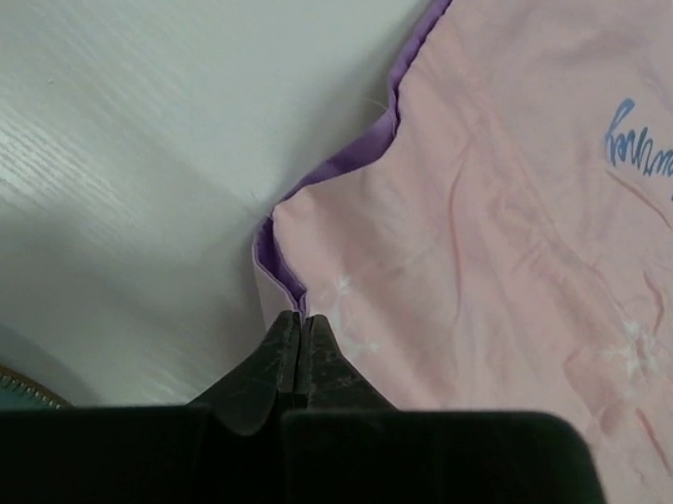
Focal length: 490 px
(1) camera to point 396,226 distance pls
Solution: 0.220 metres
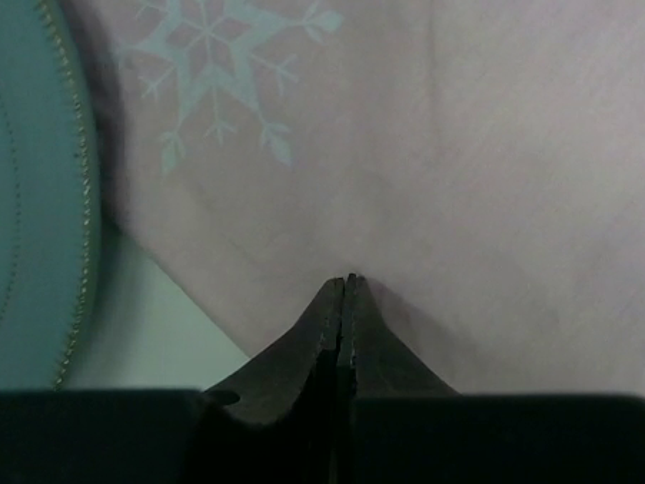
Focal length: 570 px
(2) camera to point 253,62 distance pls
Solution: 0.146 metres
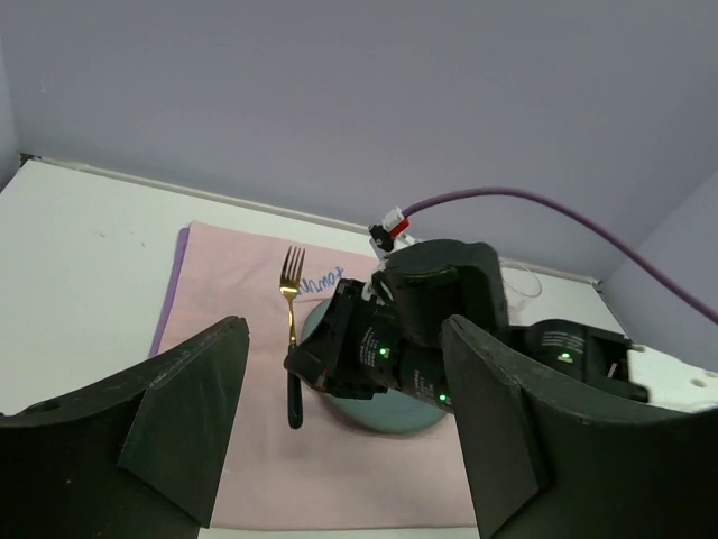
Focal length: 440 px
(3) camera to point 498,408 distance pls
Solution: 0.094 metres
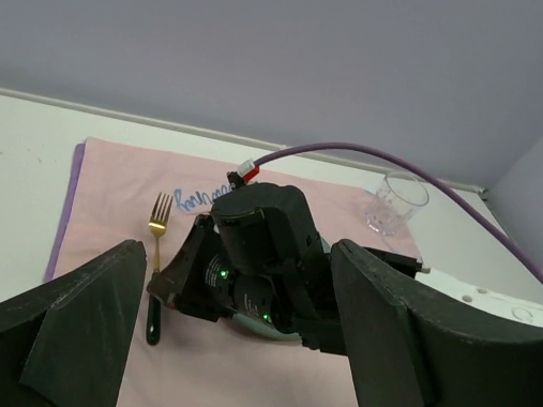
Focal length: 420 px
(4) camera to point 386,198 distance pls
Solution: 0.717 metres
